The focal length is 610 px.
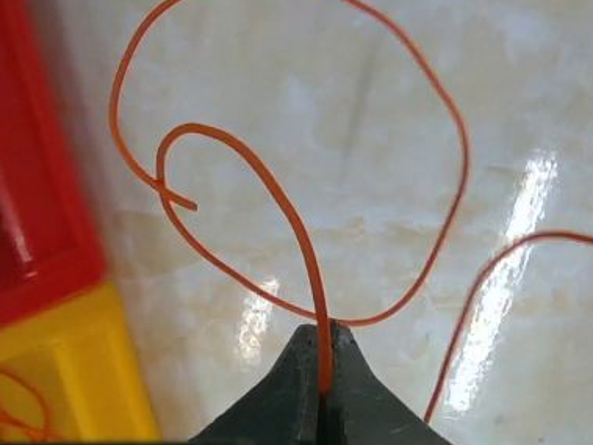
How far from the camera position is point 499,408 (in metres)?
0.269

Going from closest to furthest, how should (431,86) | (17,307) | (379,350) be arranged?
(17,307) < (431,86) < (379,350)

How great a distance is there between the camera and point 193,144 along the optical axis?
0.805 feet

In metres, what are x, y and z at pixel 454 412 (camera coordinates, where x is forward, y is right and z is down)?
(0.270, 0.072, 0.086)

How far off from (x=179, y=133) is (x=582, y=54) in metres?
0.158

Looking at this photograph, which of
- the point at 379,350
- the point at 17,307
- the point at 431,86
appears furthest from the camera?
the point at 379,350

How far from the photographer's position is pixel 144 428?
0.791 ft

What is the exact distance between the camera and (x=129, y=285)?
260mm

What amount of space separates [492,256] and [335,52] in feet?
0.342

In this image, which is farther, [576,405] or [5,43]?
[576,405]

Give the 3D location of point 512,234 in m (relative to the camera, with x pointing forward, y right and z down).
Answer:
(0.250, 0.089, 0.005)

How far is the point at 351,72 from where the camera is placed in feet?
0.777

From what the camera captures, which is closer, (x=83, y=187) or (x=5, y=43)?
(x=5, y=43)

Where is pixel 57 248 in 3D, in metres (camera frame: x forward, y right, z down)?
(0.216, -0.083, 0.009)

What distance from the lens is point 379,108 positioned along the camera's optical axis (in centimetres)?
24.0

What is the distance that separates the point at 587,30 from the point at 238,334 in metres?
0.184

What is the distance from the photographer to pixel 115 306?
0.763ft

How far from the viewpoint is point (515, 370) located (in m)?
0.264

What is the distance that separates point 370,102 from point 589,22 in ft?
0.286

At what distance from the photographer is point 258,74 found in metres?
0.238

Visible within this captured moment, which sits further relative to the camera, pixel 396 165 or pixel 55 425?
pixel 55 425

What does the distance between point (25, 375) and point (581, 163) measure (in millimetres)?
251

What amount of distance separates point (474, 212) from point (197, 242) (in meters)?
0.114
